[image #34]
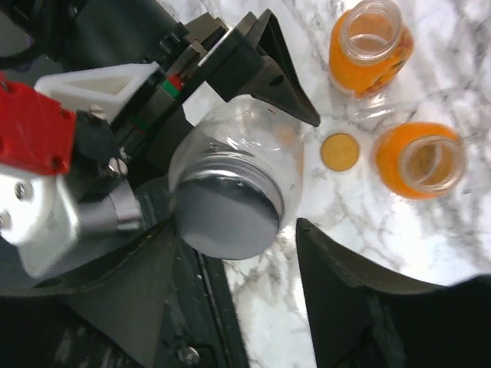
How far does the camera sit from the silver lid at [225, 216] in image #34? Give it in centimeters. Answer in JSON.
{"answer_cm": 13}
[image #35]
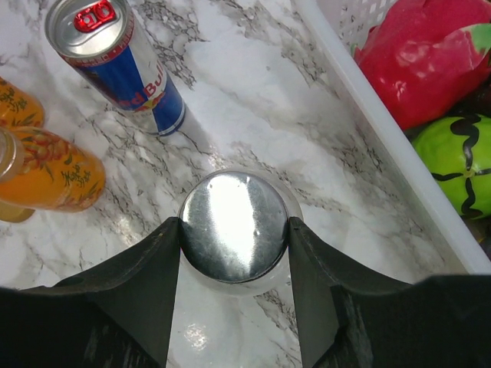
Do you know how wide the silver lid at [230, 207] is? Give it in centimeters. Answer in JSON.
{"answer_cm": 5}
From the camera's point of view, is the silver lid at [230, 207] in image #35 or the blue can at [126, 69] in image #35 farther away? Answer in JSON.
{"answer": "blue can"}
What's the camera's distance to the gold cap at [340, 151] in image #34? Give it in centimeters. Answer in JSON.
{"answer_cm": 31}
